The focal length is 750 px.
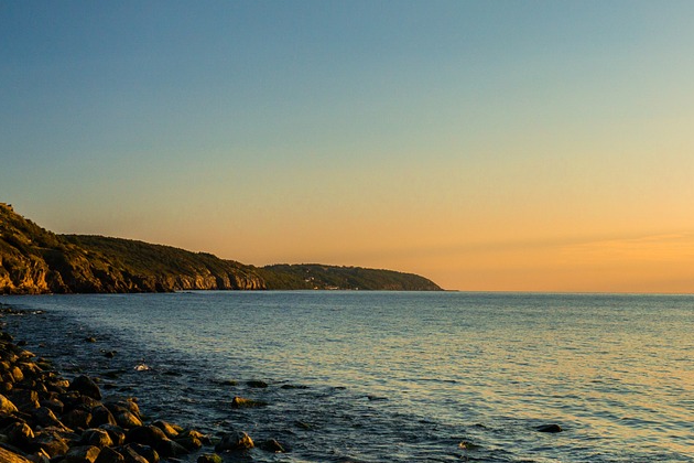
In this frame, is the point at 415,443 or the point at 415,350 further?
the point at 415,350

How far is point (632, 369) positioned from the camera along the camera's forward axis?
3231 cm

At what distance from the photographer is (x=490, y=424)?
717 inches

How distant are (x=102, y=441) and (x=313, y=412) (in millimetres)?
7943

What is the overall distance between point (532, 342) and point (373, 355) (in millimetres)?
15900

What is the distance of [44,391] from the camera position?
1808 centimetres

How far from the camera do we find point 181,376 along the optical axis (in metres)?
26.5

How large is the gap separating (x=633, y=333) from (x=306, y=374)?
4024 centimetres

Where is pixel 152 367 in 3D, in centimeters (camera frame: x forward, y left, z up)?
(2869, 772, -541)

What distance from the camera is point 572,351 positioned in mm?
41616

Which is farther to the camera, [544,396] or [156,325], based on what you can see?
[156,325]

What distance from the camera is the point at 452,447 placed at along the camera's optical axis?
15486mm

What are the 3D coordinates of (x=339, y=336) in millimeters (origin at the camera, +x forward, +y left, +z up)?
(49765, 544, -7135)

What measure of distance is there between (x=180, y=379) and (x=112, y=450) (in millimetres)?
14498

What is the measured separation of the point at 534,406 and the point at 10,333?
32.0 meters

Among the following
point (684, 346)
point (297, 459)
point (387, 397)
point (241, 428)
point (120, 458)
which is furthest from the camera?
point (684, 346)

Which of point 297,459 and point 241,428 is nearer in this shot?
point 297,459

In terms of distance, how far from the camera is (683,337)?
56103mm

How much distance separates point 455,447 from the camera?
15501 millimetres

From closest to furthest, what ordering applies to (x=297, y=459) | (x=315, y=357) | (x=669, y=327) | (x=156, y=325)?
(x=297, y=459)
(x=315, y=357)
(x=156, y=325)
(x=669, y=327)

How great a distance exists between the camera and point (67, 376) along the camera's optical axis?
24811 millimetres

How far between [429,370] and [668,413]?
416 inches

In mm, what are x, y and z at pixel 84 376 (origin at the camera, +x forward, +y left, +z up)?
(21359, 7838, -4324)
